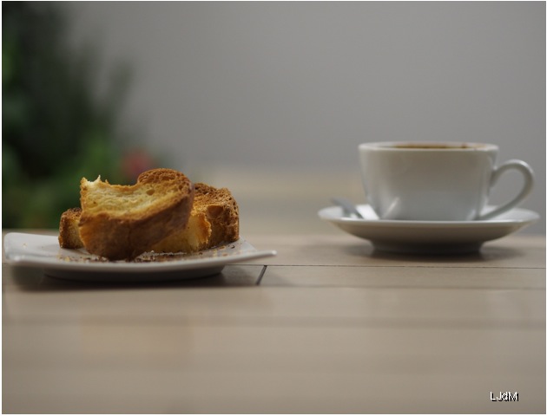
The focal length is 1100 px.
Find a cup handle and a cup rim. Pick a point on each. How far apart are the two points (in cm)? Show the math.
Cup handle: pixel (520, 195), depth ~ 78.6 cm
Cup rim: pixel (426, 144), depth ~ 80.6 cm
Offset across the image ~ 7.4 cm
Depth offset = 80.6 - 78.6 = 2.0 cm
Straight-line distance = sqrt(offset across the image**2 + depth offset**2) = sqrt(7.4**2 + 2.0**2) = 7.7 cm
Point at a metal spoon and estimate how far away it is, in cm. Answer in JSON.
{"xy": [346, 207], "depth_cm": 82.2}
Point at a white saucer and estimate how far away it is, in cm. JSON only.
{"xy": [427, 230], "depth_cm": 71.7}
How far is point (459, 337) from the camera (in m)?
0.54
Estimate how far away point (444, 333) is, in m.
0.55
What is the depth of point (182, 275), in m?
0.64
